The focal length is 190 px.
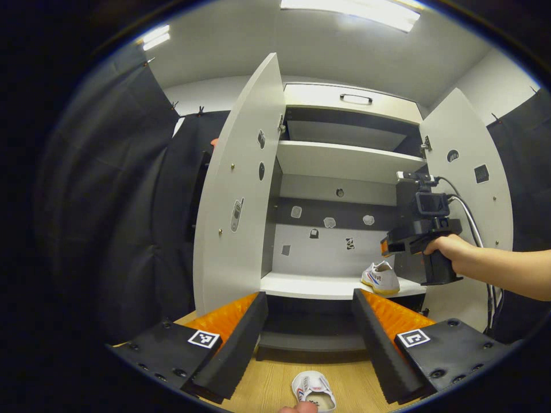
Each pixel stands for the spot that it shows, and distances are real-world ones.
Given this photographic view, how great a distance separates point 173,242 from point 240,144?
2.996 ft

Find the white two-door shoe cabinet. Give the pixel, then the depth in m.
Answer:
(339,160), 0.554 m

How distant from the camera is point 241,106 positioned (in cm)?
23.0

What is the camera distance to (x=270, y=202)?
1.861ft

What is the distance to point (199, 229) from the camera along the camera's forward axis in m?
0.189

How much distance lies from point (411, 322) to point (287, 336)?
1.698 feet

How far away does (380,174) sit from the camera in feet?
1.911

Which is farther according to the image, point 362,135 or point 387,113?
point 362,135

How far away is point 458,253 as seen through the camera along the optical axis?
141mm

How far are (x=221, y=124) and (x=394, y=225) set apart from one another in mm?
1212

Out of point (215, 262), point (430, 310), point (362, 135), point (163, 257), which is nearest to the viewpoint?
point (215, 262)

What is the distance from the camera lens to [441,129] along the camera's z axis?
0.997ft

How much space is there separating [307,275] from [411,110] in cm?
81.2

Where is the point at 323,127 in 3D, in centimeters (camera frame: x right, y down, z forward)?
(16.9, -34.5, 62.1)

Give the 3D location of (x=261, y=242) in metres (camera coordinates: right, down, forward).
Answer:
(-0.034, 0.095, 0.419)

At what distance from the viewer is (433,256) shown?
188 mm

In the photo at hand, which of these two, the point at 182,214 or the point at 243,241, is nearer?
the point at 243,241

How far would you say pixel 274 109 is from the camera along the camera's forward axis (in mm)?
409
